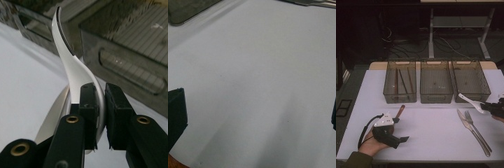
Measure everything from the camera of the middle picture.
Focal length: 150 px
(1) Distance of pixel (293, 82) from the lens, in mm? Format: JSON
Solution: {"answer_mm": 173}
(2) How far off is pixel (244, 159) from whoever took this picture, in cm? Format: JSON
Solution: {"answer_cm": 11.8}
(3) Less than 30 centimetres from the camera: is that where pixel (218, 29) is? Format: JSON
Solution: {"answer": true}
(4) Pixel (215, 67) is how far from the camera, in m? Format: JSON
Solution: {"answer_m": 0.169}
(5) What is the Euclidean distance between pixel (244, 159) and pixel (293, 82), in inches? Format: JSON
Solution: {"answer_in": 3.8}
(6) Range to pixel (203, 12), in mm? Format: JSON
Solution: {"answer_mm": 231}
